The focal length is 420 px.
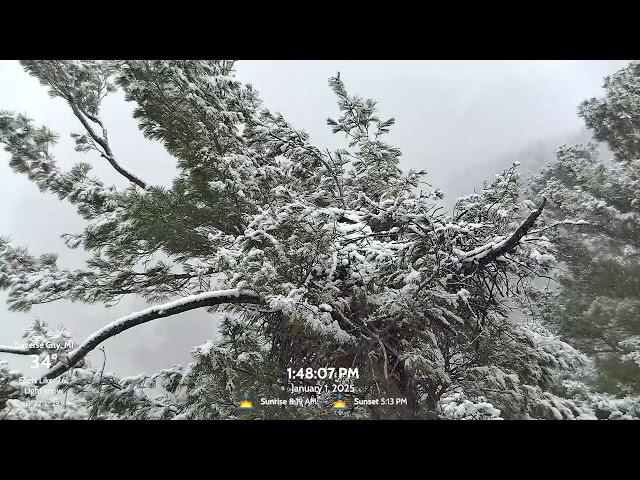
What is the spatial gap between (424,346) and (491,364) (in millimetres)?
773

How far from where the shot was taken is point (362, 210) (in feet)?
11.8

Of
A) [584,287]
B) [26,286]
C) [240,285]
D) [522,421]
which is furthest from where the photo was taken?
[584,287]

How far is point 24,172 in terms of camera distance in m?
4.03

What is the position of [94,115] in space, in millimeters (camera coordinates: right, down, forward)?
(-2447, -1351, 4539)

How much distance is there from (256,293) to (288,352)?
68cm

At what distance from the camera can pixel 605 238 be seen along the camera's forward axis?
6.46 metres

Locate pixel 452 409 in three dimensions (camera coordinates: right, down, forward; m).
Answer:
(0.72, 0.92, 2.26)

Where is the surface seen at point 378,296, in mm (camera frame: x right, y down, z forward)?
(422, 407, 3016)

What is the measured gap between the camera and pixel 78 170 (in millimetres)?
4188

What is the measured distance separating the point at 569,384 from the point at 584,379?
1.81m

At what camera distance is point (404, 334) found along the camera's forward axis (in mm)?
3164

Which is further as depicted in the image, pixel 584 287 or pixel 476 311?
pixel 584 287

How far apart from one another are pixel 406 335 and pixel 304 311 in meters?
0.87

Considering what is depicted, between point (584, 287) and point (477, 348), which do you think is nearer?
point (477, 348)

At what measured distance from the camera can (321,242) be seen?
9.77 ft

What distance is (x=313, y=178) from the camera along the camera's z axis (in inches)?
171

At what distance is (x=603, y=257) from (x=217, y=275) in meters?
6.02

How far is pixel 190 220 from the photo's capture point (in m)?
3.84

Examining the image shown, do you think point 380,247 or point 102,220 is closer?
point 380,247

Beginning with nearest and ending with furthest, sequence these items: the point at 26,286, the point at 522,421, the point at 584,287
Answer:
1. the point at 522,421
2. the point at 26,286
3. the point at 584,287

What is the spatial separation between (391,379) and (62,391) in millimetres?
2330

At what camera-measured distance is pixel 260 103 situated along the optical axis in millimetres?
4379
